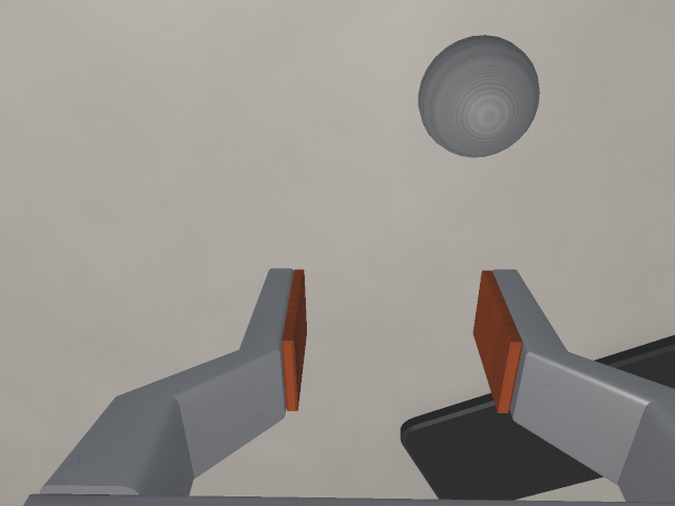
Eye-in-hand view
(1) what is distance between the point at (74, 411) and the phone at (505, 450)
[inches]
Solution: ~8.8 in
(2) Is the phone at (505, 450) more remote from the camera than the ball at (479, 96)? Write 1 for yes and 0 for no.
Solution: 1
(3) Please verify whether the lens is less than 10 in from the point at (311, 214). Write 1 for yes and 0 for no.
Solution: 1
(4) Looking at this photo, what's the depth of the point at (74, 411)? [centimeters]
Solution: ~28.7 cm
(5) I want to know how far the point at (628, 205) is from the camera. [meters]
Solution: ~0.213 m
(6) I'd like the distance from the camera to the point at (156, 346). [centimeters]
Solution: ~26.1 cm
